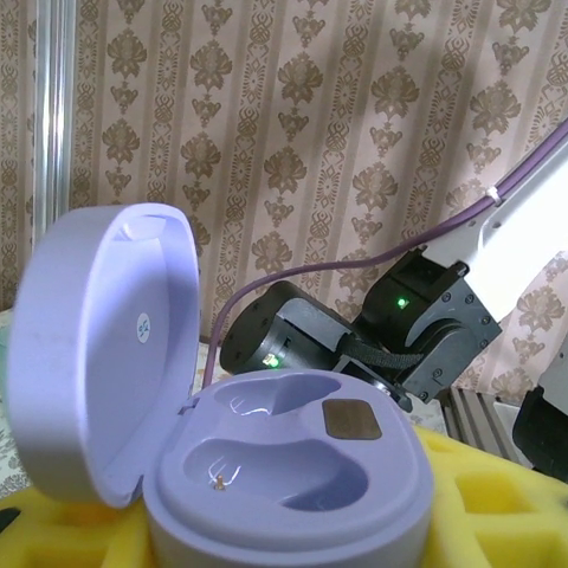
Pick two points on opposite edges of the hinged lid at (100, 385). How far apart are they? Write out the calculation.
True span: about 3.6 cm
Endpoints: (92, 501), (113, 206)
Span in the image = sqrt((113 - 92)^2 + (501 - 206)^2) = 296 px
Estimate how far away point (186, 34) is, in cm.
70.2
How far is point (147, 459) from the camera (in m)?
0.07
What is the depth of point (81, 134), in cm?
77.4
